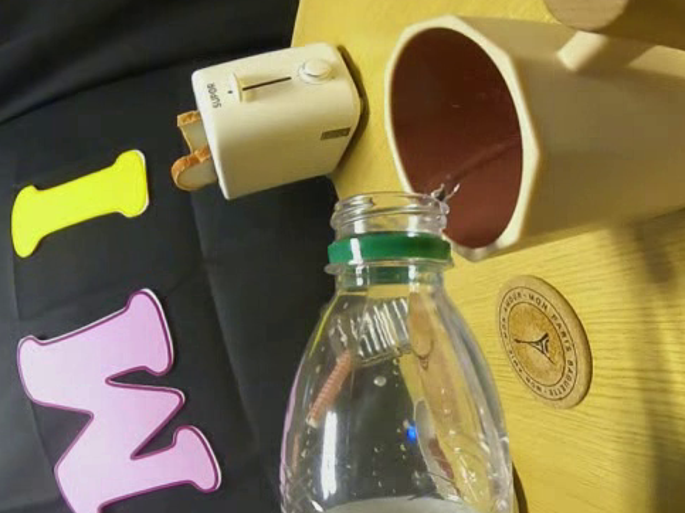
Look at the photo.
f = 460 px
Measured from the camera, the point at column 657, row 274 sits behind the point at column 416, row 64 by 41 millimetres.
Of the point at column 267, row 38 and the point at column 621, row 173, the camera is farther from the point at column 267, row 38.
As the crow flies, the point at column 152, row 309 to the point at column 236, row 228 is 200 millimetres.
